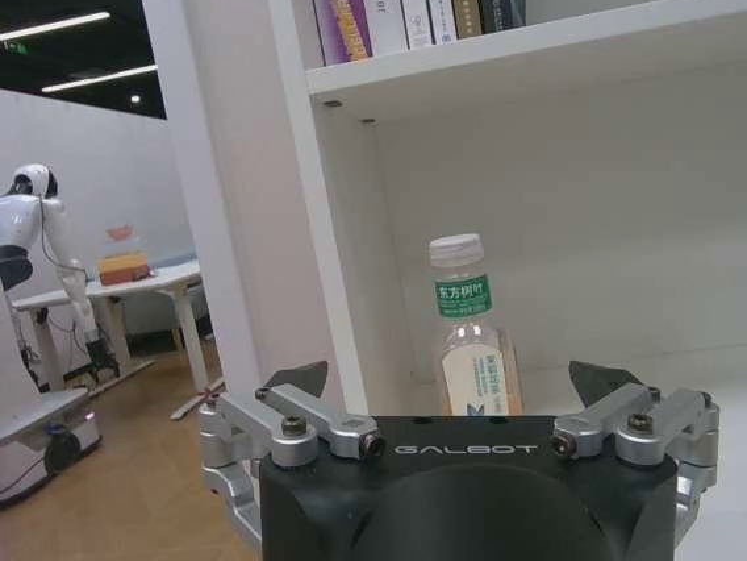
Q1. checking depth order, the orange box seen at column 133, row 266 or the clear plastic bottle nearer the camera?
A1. The clear plastic bottle.

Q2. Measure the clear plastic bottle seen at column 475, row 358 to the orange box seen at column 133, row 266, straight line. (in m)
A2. 3.082 meters.

